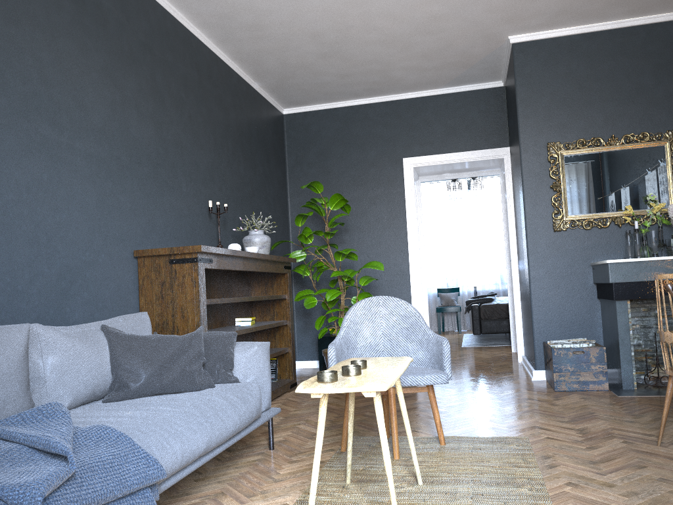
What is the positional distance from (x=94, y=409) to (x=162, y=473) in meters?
0.74

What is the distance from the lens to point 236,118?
5.40m

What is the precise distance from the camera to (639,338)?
15.7 feet

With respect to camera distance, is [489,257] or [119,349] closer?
[119,349]

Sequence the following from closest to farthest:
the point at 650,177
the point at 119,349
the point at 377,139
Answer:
the point at 119,349 < the point at 650,177 < the point at 377,139

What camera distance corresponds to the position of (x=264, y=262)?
4.63 metres

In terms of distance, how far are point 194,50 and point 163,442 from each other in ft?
11.5

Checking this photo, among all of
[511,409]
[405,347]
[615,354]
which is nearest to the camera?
[405,347]

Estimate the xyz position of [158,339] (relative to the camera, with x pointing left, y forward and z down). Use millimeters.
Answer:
(831, 2714, 362)

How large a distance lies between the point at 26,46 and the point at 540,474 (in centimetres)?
311

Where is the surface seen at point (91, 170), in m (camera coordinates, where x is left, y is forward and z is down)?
(1.36, 3.25, -0.51)

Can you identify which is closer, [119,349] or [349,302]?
[119,349]

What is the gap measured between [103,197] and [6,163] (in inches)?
28.2

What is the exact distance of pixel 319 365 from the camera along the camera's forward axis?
6.06 meters

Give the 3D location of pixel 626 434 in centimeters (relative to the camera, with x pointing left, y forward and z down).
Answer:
(-156, 313, 92)

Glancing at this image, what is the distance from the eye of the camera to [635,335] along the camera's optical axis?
480 centimetres

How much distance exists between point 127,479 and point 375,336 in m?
1.84

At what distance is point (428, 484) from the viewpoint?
2492mm

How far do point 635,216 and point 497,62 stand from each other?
2008 millimetres

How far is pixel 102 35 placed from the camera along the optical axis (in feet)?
11.3

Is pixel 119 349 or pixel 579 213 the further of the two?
pixel 579 213

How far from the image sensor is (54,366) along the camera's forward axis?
2389mm

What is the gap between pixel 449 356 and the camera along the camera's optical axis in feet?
9.99
